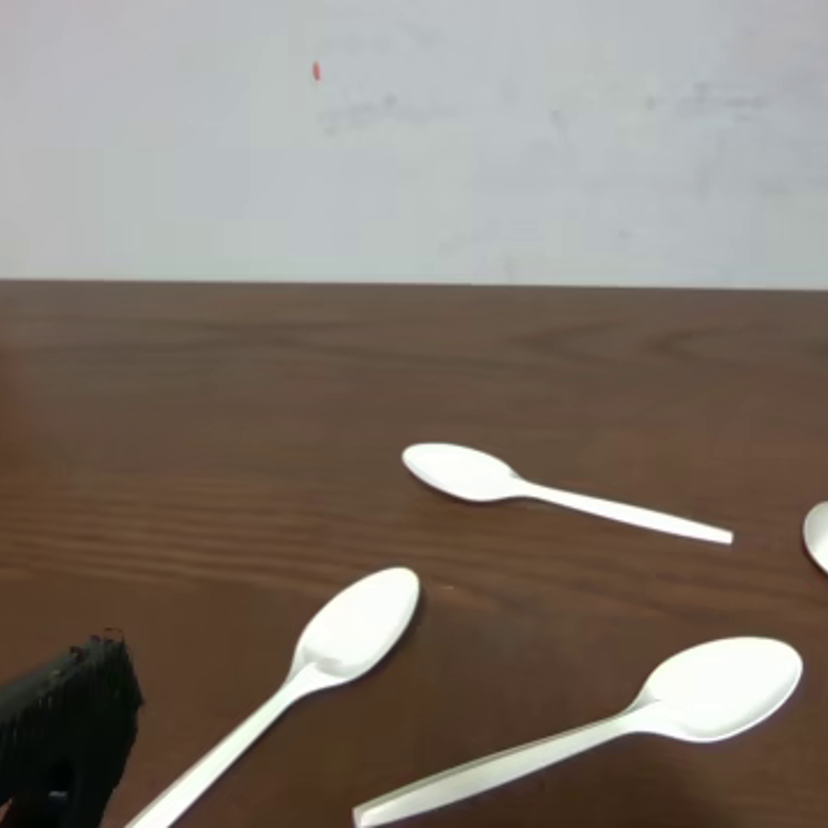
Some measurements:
### Right or left: which way to slide the gripper toward the white plastic spoon at column 725, row 681?
right

### From the wrist camera's point of view, how high or low is the white plastic spoon at column 725, row 681 relative to the gripper's aim in cm?
13.7 centimetres down

### The white plastic spoon at column 725, row 681: still ahead of the fingertips after they advance 26 centimetres in the direction they face? Write 1 for yes and 0 for no.
0

